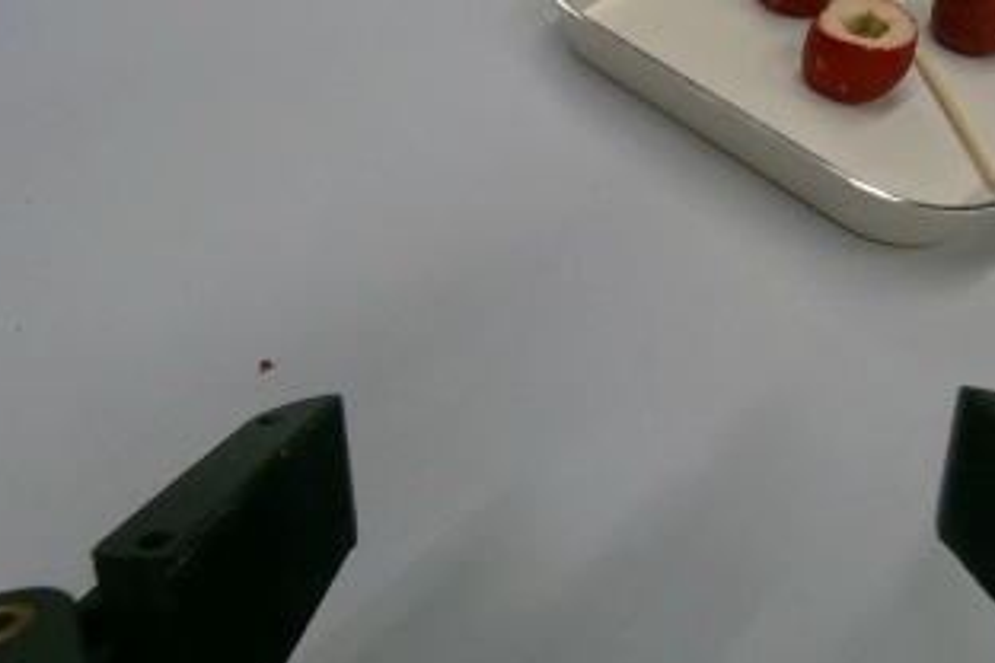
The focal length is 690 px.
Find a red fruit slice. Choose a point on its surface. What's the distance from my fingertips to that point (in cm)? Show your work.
Where the fingertips would meet: pixel (633, 428), depth ≈ 11.4 cm
Red fruit slice: pixel (862, 33), depth ≈ 19.3 cm
Ahead = object depth − fingertip depth = 19.3 − 11.4 = 7.9 cm
Right of the fingertips ≈ 7.1 cm
Down from the fingertips ≈ -10.6 cm
Straight-line distance = √(ahead² + right² + down²) = √(7.9² + 7.1² + (-10.6)²) = 15.0 cm
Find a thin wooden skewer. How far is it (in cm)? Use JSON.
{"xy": [929, 71], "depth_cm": 20.7}
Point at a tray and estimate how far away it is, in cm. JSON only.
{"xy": [872, 160], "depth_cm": 18.6}
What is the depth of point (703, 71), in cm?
20.6
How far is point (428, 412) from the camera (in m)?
0.14
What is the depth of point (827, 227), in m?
0.17
